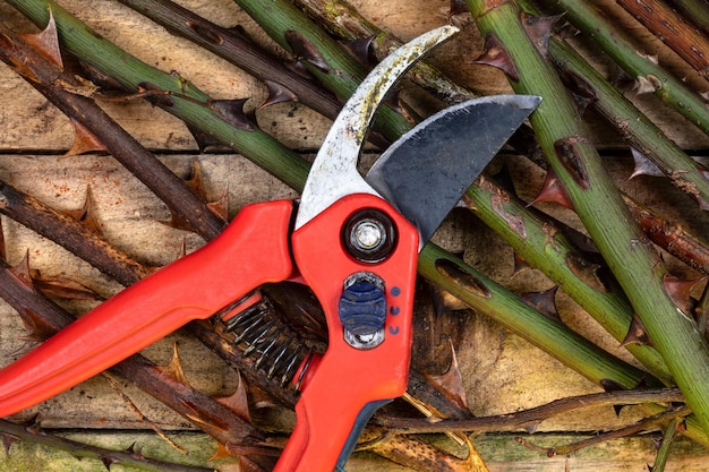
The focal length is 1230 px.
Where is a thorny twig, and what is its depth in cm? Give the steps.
Pixel: (531, 413)
Opposite edges: (377, 422), (681, 393)
Size in the image = sqrt((681 - 377)^2 + (422 - 393)^2) = 305 px
Physical size: about 10.1 cm
Depth = focal length * physical size / size in the image = 1230 * 10.1 / 305 = 40.7 cm
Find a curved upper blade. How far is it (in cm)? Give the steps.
Pixel: (355, 130)
Opposite edges: (296, 228), (443, 26)
Size in the image = sqrt((443 - 296)^2 + (228 - 26)^2) = 250 px
Physical size: about 7.8 cm
Depth = focal length * physical size / size in the image = 1230 * 7.8 / 250 = 38.4 cm
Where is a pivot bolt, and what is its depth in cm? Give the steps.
Pixel: (369, 236)
Opposite edges: (359, 212), (381, 260)
Size in the image = sqrt((381 - 359)^2 + (260 - 212)^2) = 53 px
Physical size: about 1.7 cm
Depth = focal length * physical size / size in the image = 1230 * 1.7 / 53 = 39.5 cm
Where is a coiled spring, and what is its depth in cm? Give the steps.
Pixel: (267, 341)
Opposite edges: (232, 305), (302, 376)
Size in the image = sqrt((302 - 232)^2 + (376 - 305)^2) = 100 px
Physical size: about 3.3 cm
Depth = focal length * physical size / size in the image = 1230 * 3.3 / 100 = 40.6 cm
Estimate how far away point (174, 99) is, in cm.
41.4
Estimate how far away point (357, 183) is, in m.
0.385
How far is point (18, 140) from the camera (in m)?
0.441
